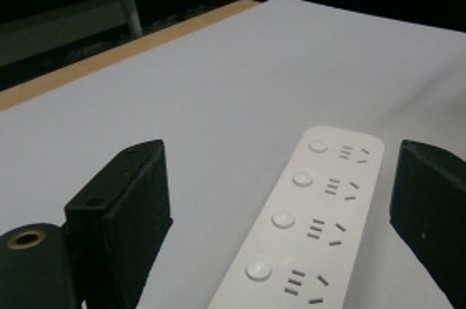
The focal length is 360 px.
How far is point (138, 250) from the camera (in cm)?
8.7
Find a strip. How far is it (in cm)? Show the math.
Location: (300, 238)
Endpoints: (251, 230), (355, 259)
Apparent span = √((355 - 251)² + (259 - 230)²) = 108 px
Actual span ≈ 6.7 cm
Distance from the camera = focal length · actual span / apparent span = 360 · 6.7 / 108 = 22.3 cm
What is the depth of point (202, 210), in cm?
29.3
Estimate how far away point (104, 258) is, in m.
0.075
